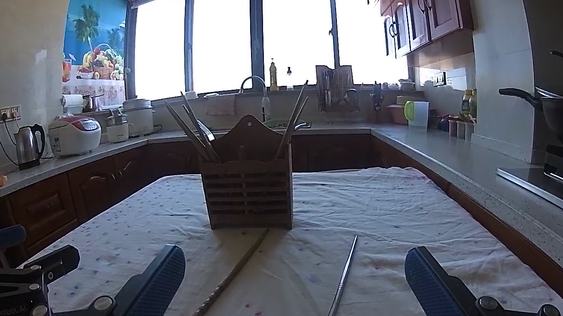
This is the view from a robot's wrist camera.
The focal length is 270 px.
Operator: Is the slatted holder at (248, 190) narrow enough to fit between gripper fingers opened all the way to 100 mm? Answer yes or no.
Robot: no
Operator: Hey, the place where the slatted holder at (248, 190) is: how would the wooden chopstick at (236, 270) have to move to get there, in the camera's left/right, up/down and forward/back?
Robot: right: 0 mm; up: 93 mm; forward: 106 mm
